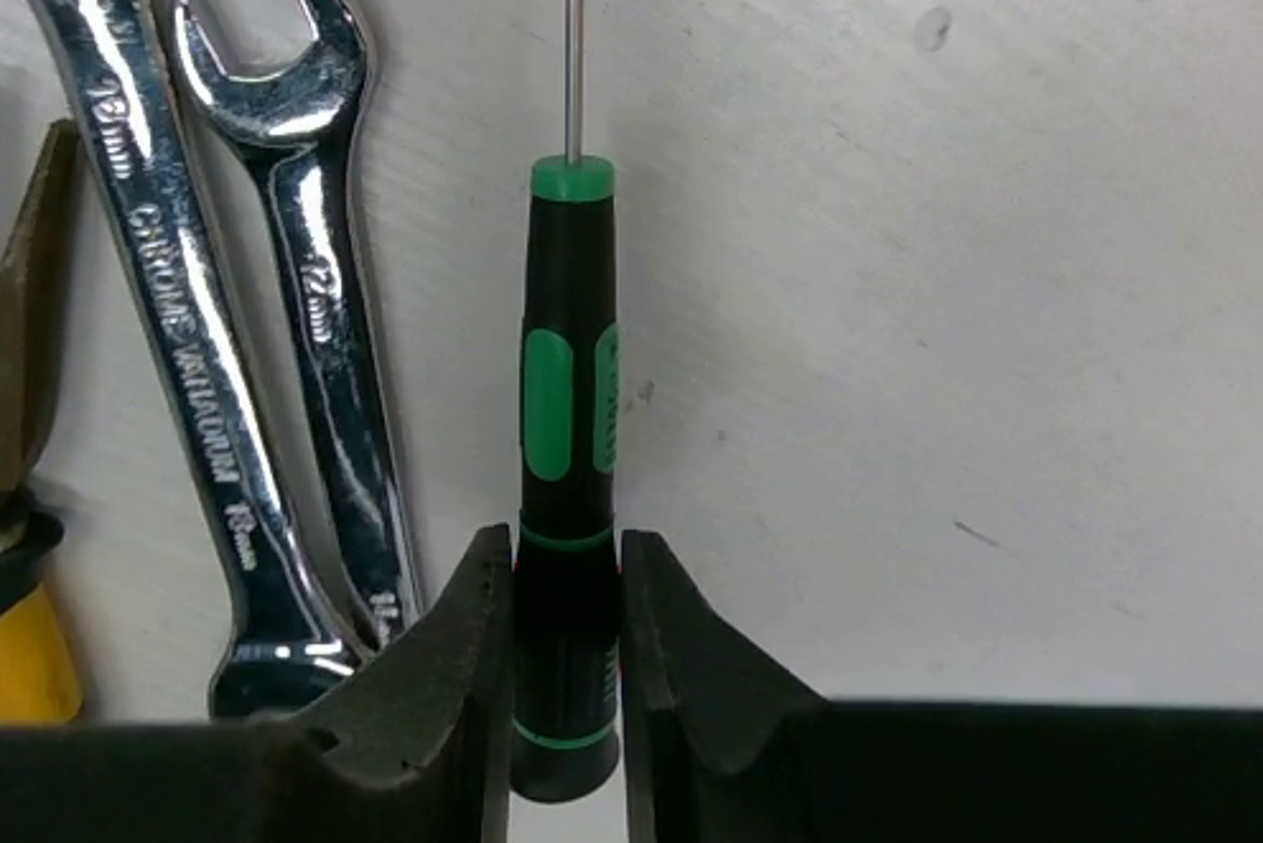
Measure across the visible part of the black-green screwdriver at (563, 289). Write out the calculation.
Real size ≈ 1.0 cm
Edge pixels: (527, 289), (613, 291)
Size in pixels = √((613 - 527)² + (291 - 289)²) = 86 px
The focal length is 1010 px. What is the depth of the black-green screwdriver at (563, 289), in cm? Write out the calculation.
Distance from the camera = focal length · real size / size in pixels = 1010 · 1.0 / 86 = 11.7 cm
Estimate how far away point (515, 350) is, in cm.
14.4
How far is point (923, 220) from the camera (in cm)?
13.6
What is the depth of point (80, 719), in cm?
17.5
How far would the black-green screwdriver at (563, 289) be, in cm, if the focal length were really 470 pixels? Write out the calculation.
Distance from the camera = focal length · real size / size in pixels = 470 · 1.0 / 86 = 5.5 cm
